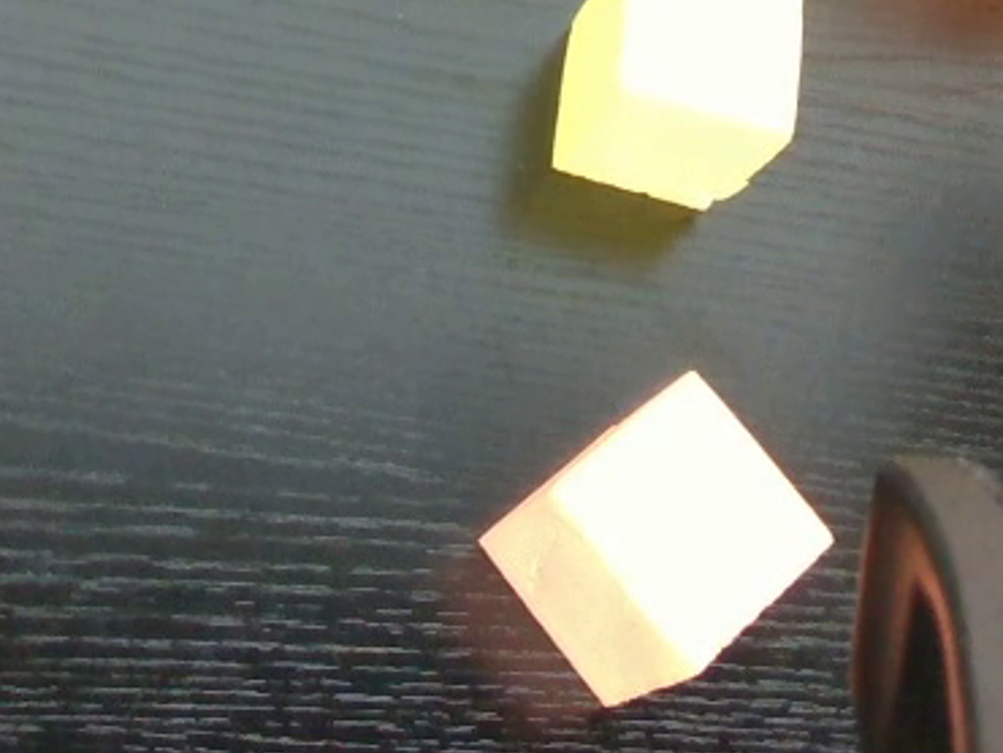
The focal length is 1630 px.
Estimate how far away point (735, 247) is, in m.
0.346
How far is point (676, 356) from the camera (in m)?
0.331
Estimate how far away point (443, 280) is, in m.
0.325
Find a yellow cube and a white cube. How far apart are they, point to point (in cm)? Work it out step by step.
Yellow cube: pixel (684, 47), depth ≈ 31.9 cm
White cube: pixel (660, 543), depth ≈ 26.9 cm
Offset in the image plane ≈ 8.6 cm
Depth offset = 31.9 − 26.9 = 5.0 cm
Straight-line distance = √(offset in the image plane² + depth offset²) = √(8.6² + 5.0²) = 9.9 cm
